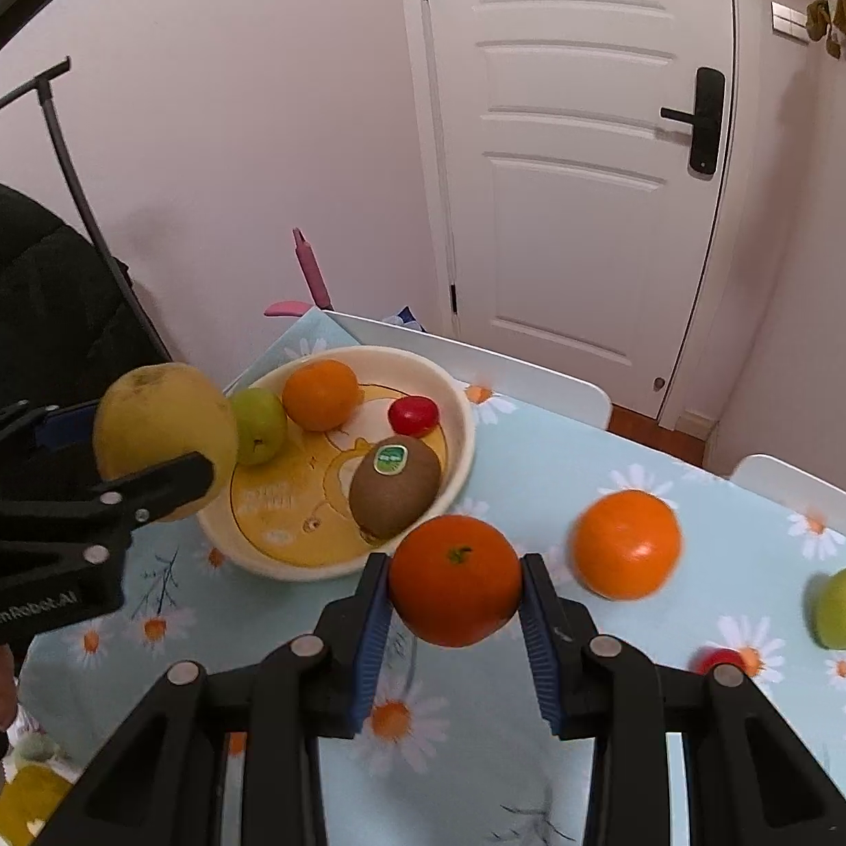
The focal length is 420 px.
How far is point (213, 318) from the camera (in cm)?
69.1
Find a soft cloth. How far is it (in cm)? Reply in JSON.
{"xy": [456, 786], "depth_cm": 16.2}
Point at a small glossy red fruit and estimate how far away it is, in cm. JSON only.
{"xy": [414, 416], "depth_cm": 28.5}
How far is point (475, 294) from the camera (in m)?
1.307
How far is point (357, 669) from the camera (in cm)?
7.1
